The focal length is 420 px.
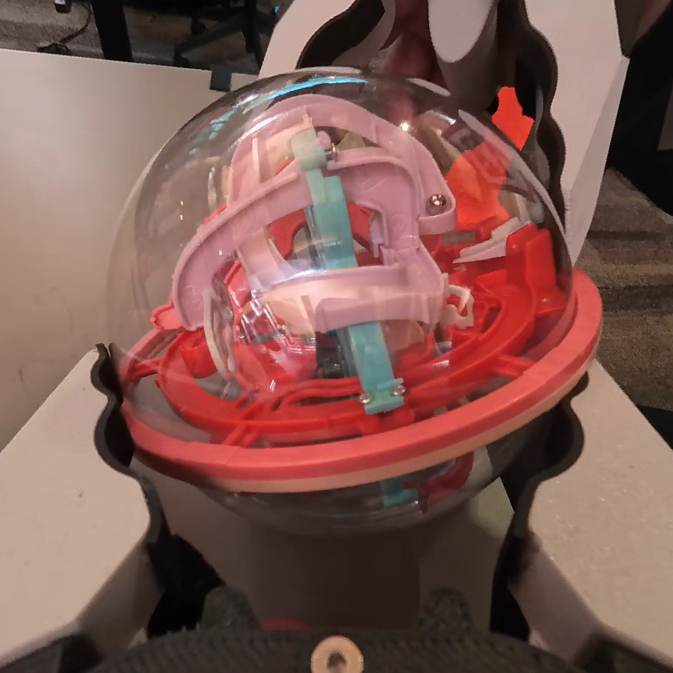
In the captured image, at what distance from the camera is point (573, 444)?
0.275 feet

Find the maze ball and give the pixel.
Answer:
(343, 295)

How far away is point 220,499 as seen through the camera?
109 millimetres

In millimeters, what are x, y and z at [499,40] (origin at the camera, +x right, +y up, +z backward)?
(70, 125, -192)

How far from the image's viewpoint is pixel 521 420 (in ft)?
0.297

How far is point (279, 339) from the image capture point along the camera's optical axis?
0.093 meters

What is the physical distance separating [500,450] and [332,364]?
51mm

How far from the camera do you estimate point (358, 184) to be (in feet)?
0.333

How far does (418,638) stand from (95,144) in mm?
408

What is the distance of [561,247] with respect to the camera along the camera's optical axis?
0.112m

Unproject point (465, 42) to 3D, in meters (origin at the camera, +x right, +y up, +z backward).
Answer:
(0.053, 0.118, -0.182)

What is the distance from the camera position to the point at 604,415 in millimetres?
91

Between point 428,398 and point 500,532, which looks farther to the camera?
point 500,532

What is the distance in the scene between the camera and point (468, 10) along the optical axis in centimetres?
17.7

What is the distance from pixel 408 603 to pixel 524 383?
149 mm

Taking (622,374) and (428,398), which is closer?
(428,398)

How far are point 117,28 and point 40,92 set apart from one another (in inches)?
49.83
